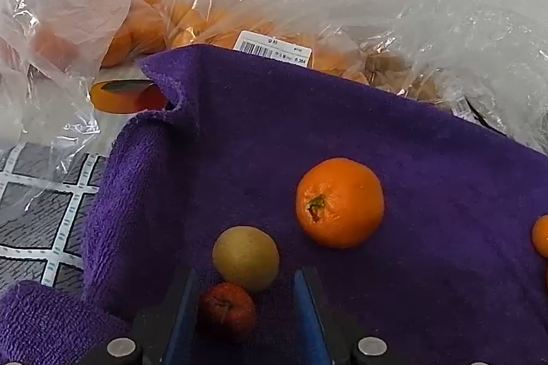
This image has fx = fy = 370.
(1) In the image, is the orange @ <340, 201> up or down from the purple towel @ <450, 276>?
Solution: Up
(2) In the robot's view, is the orange @ <340, 201> wider than 0.08 m? (Y/N)
Solution: N
(3) The yellow-green fruit @ <243, 255> is the destination. Which way should the orange @ <340, 201> be pushed: left or right?
Solution: Left
(4) Which way, left or right, should the orange @ <340, 201> be dragged across the image to reach the purple towel @ <450, 276>?
Solution: Right
